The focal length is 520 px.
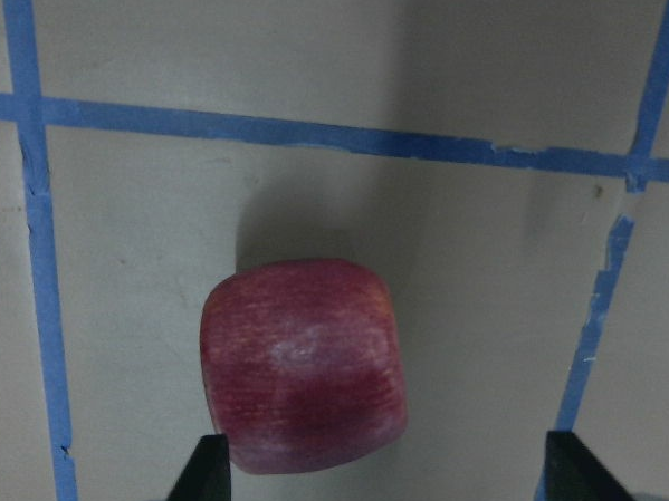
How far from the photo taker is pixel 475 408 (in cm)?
24.9

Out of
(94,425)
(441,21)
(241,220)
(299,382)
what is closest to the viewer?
(299,382)

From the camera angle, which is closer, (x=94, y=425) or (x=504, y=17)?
(x=504, y=17)

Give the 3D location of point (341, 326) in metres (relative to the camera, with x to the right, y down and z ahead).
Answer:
(0.002, 0.024, 0.164)

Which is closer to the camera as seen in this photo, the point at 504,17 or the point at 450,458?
the point at 504,17

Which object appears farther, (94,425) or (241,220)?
(94,425)

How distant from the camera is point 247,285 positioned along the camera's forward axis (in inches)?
6.79

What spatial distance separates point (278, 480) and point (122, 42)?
0.207 meters

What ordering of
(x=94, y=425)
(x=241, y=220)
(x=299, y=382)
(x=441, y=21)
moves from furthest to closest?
1. (x=94, y=425)
2. (x=241, y=220)
3. (x=441, y=21)
4. (x=299, y=382)

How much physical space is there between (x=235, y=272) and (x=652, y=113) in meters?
0.181

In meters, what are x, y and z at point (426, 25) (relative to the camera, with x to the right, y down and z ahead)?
(0.034, -0.083, 0.191)

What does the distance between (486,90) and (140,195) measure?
14.1cm

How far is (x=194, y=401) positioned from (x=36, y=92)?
14.3 cm

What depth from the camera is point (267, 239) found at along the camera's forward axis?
0.215 metres

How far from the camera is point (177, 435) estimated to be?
0.803 feet

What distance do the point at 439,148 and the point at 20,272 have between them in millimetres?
177

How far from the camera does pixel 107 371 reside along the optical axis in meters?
0.231

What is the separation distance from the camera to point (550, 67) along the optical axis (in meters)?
0.198

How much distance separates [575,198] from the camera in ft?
0.706

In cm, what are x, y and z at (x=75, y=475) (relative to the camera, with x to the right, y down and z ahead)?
(-12.5, 10.9, 25.0)

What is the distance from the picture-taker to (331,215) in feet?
0.698

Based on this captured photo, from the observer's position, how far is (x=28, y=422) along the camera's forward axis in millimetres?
238

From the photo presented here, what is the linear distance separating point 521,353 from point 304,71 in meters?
0.157
